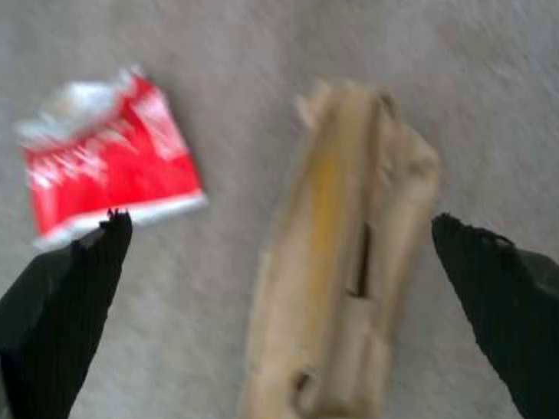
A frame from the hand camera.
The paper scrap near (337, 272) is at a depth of 0.206 m.
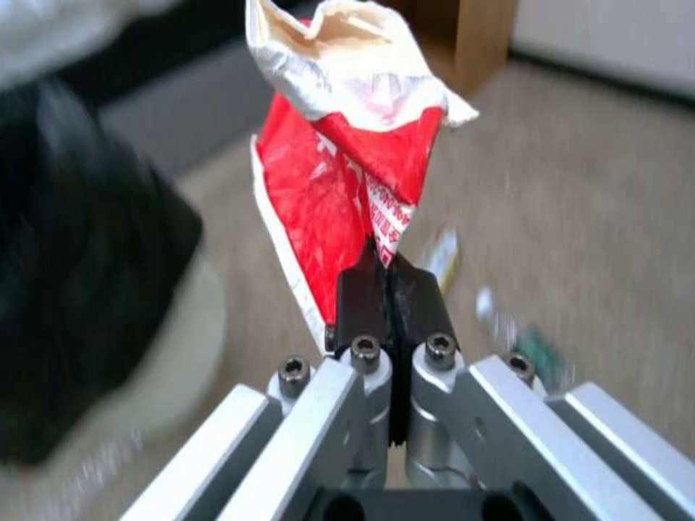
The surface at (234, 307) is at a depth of 0.730 m.
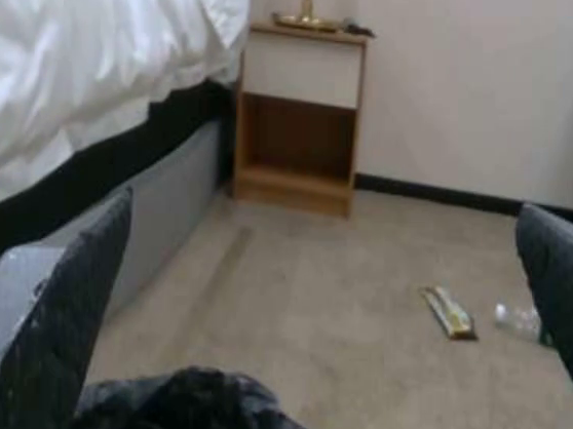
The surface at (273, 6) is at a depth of 1.897 m.
